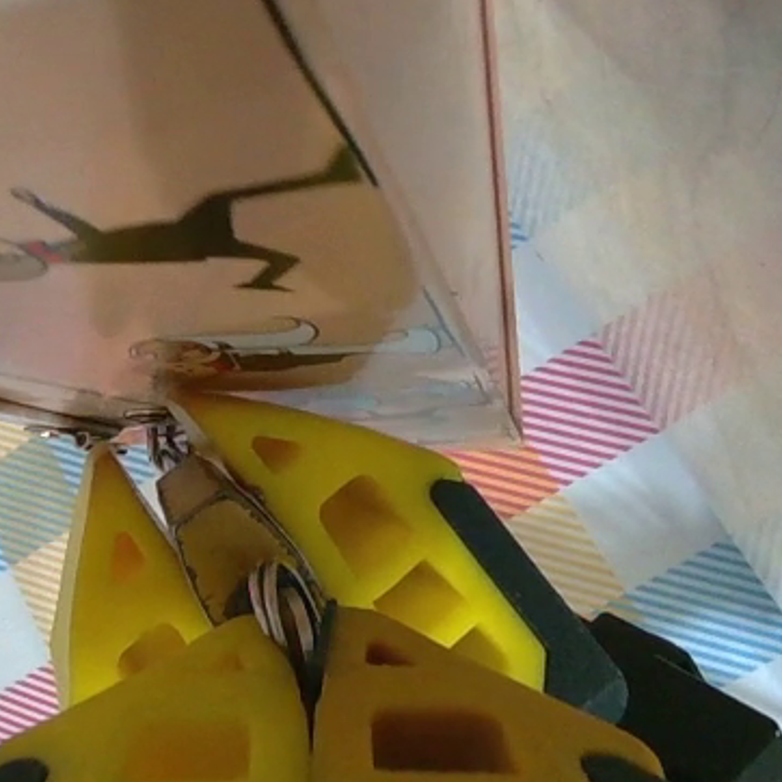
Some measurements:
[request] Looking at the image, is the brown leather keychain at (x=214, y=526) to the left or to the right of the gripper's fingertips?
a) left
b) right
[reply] a
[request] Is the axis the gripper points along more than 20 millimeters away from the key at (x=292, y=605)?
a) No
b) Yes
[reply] a
